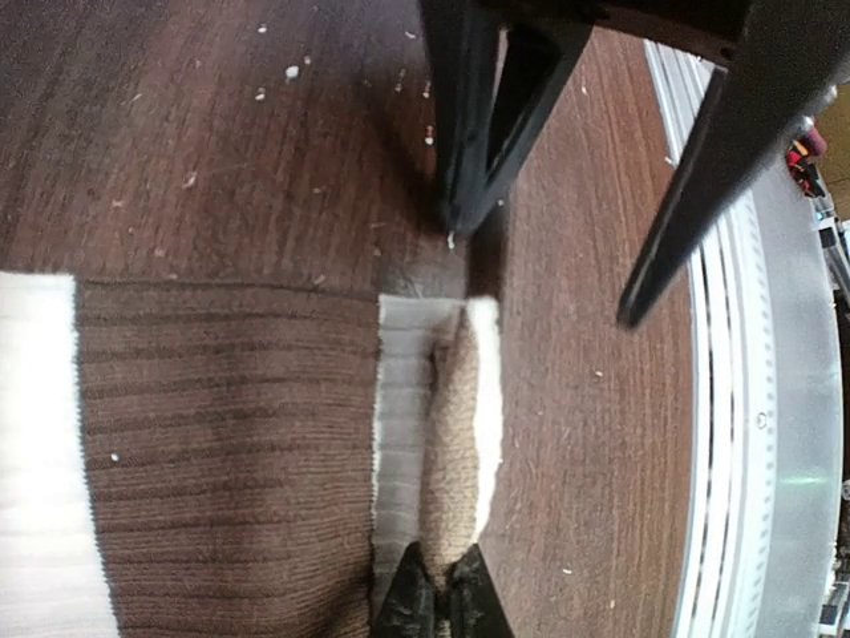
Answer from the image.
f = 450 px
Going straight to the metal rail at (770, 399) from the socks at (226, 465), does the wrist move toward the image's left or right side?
right
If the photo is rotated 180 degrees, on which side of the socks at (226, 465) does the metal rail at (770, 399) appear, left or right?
left
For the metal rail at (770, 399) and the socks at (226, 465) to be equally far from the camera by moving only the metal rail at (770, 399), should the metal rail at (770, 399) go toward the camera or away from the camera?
toward the camera
